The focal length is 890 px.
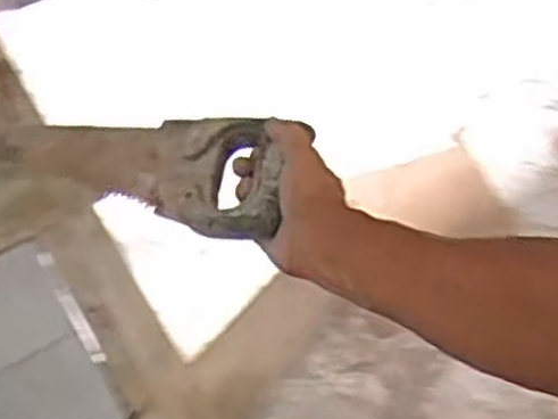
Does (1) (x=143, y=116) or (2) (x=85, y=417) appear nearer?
(2) (x=85, y=417)

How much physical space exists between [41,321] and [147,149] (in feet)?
1.893

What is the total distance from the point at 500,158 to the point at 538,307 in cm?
138.4

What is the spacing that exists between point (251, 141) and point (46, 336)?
2.219 ft

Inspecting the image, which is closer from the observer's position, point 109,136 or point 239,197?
point 239,197

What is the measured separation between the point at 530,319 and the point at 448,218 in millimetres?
1374

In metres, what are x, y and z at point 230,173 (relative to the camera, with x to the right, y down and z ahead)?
(-0.037, -0.027, 0.687)

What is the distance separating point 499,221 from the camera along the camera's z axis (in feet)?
5.976

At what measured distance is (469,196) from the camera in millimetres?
1849

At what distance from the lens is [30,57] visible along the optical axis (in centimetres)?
225.8

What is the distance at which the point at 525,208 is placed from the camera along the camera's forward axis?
177.9 cm

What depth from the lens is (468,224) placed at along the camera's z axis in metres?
1.861

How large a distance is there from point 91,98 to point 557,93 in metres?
1.186

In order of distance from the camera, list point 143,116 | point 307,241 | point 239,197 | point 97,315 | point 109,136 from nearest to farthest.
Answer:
1. point 307,241
2. point 239,197
3. point 109,136
4. point 97,315
5. point 143,116

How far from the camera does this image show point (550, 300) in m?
0.498

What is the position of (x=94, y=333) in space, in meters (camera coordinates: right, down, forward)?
(-0.258, 0.173, 1.272)

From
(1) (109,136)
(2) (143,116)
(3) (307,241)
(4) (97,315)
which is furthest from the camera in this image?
(2) (143,116)

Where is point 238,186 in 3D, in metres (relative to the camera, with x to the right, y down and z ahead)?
(-0.030, -0.017, 0.668)

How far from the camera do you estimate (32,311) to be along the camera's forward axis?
1208mm

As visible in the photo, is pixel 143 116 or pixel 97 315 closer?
pixel 97 315

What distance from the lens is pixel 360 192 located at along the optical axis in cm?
190.8

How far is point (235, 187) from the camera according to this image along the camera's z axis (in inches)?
26.46

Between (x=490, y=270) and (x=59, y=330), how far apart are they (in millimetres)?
856
